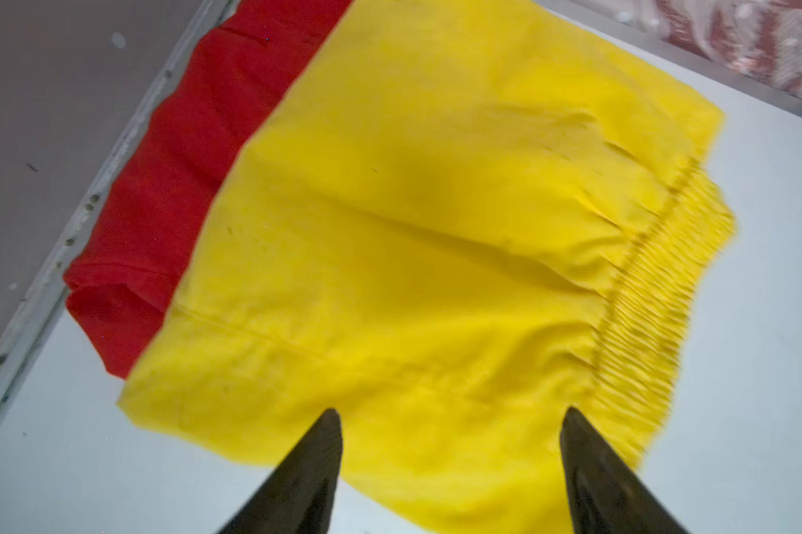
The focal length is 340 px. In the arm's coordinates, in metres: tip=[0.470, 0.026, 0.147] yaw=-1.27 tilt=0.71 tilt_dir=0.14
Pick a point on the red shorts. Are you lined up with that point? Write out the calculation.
Red shorts: at (178, 171)
Where the gripper would land if it went straight down: (426, 383)
Error right in the image ≈ -0.140 m
Error up in the image ≈ 0.103 m
Image right, in the arm's axes = (cos(yaw), sin(yaw)) = (cos(-1.27), sin(-1.27)) = (0.296, -0.955)
Image up, in the arm's axes = (-sin(yaw), cos(yaw)) = (0.955, 0.296)
Move = error right · image right + error up · image up = -0.140 · (0.296, -0.955) + 0.103 · (0.955, 0.296) = (0.057, 0.164) m
Goal = tip + move = (0.470, 0.026) + (0.057, 0.164) = (0.527, 0.190) m
Distance to move = √(0.057² + 0.164²) = 0.174 m
Lined up (within 0.02 m)? 0.174 ≥ 0.02, so no
